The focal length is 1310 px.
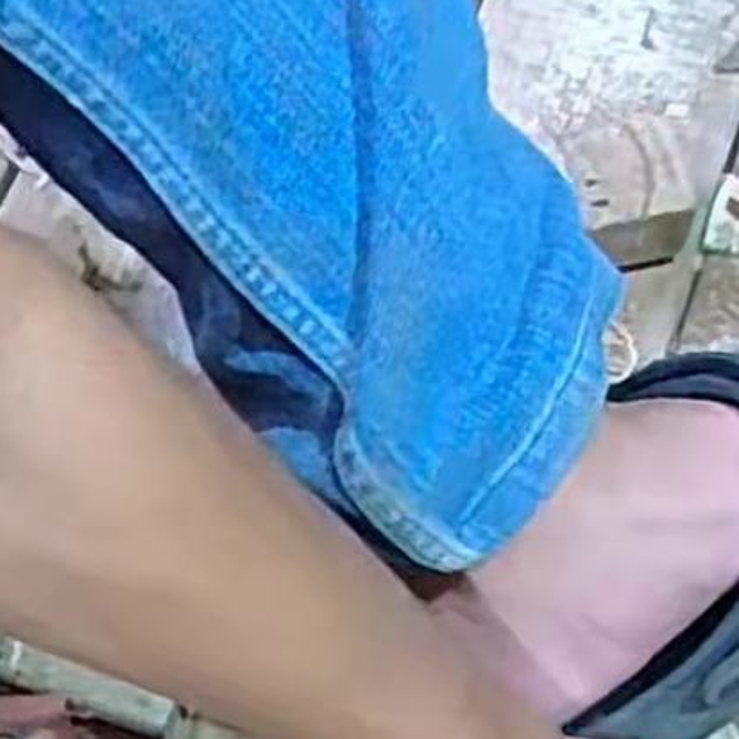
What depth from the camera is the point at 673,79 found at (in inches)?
27.13

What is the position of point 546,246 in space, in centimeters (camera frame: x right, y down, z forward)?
(5.3, -3.7, 39.6)

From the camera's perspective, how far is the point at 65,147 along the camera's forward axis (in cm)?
34.1

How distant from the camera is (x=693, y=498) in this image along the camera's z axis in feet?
1.278

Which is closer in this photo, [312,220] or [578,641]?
[312,220]

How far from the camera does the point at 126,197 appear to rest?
1.128 ft

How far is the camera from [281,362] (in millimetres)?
373

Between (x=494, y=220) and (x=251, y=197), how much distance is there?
0.259ft

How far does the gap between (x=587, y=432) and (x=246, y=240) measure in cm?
11.4

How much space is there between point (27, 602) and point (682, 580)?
0.205 m

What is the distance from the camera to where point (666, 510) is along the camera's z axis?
0.392m

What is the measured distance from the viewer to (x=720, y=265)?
0.661m

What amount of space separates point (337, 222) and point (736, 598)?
0.166 m

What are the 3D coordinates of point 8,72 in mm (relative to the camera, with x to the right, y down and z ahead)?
(-89, -73, 326)

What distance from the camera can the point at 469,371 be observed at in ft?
1.213

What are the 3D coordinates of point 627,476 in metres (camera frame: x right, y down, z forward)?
(0.077, 0.032, 0.390)

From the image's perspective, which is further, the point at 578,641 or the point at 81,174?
the point at 578,641

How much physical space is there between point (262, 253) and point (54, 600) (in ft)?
0.364

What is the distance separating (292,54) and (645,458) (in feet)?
0.513

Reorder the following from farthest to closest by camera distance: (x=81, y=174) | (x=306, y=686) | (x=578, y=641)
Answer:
(x=578, y=641) → (x=81, y=174) → (x=306, y=686)

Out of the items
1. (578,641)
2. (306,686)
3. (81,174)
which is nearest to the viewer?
(306,686)

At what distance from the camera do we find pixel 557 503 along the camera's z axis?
0.391 meters

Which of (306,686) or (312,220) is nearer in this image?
(306,686)
